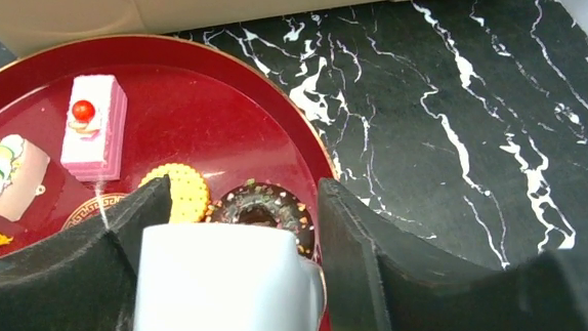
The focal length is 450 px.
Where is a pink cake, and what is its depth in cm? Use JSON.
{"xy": [98, 99], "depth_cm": 29.3}
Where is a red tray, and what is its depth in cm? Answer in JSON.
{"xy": [216, 121], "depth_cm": 32.4}
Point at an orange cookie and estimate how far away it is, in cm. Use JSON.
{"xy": [189, 190], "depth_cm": 28.8}
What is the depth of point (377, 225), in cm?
9.8
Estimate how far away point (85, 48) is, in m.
0.33
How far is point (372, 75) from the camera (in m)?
0.34
